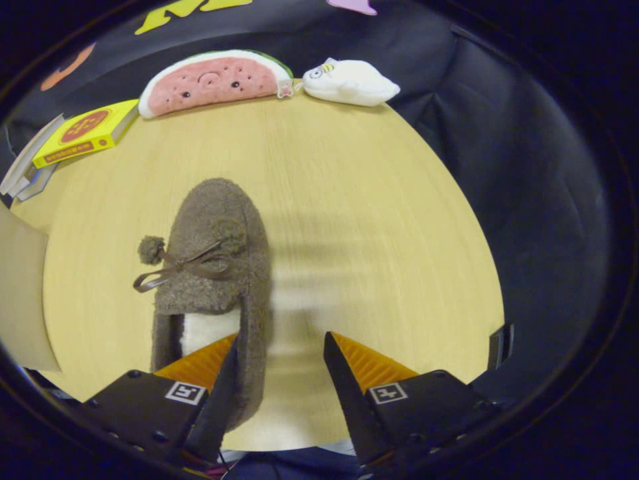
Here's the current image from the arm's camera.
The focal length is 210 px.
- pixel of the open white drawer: not visible
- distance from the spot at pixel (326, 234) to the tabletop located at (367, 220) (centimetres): 5.4
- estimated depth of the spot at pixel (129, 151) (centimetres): 22.4
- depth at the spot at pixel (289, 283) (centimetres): 19.1
